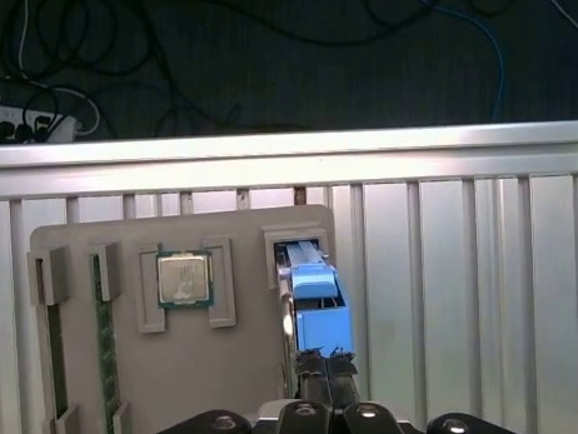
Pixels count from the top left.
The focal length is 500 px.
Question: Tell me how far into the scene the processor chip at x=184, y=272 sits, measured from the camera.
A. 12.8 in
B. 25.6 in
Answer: A

